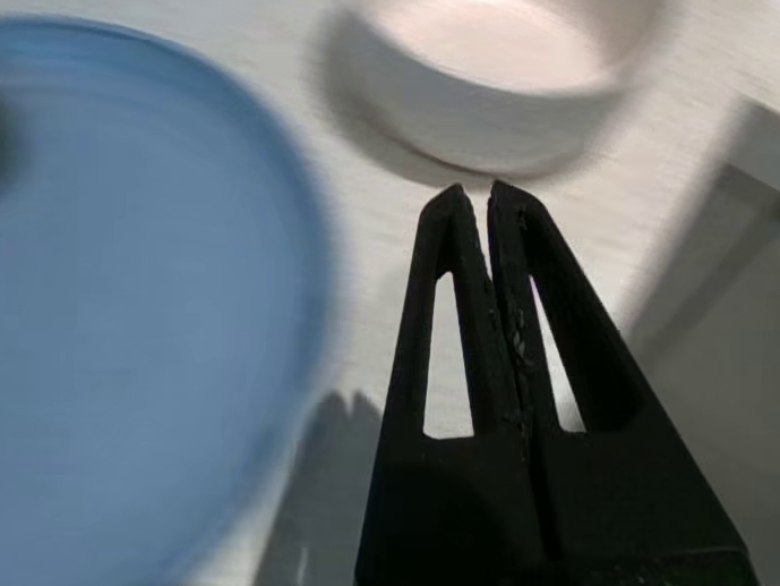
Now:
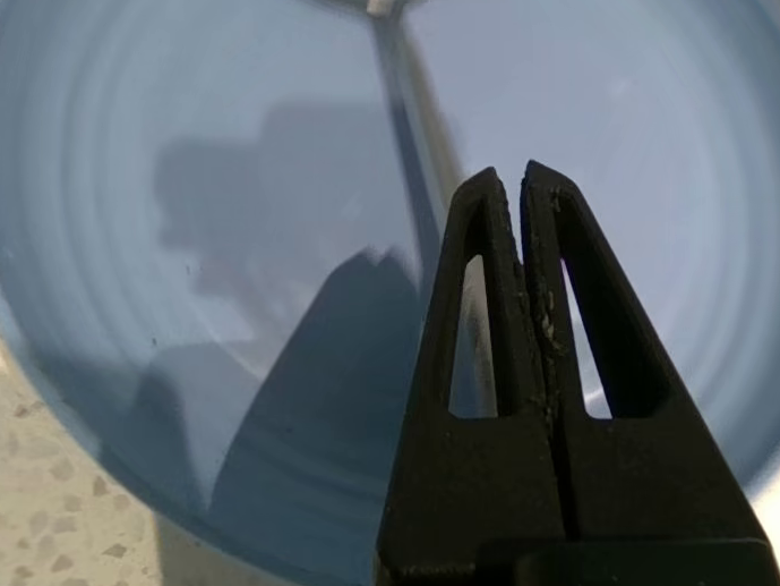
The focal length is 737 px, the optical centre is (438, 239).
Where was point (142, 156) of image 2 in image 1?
out of view
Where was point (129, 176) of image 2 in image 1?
out of view
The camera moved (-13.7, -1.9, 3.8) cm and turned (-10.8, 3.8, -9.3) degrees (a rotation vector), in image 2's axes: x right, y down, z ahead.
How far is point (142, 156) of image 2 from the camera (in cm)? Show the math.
Match in image 1: out of view, so can't triangulate
Estimated depth ≈ 16.4 cm
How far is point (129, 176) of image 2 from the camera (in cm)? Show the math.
Match in image 1: out of view, so can't triangulate
Estimated depth ≈ 16.2 cm
